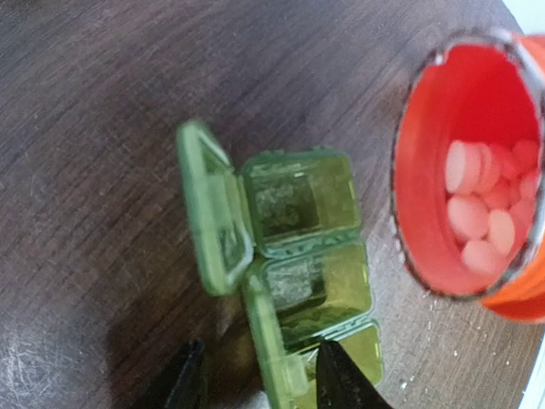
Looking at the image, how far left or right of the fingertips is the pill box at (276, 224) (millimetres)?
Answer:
right 4 mm
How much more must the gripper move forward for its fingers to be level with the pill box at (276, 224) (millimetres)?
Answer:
about 14 mm
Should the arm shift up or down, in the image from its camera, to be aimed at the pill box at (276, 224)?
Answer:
up
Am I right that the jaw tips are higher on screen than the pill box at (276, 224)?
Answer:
no
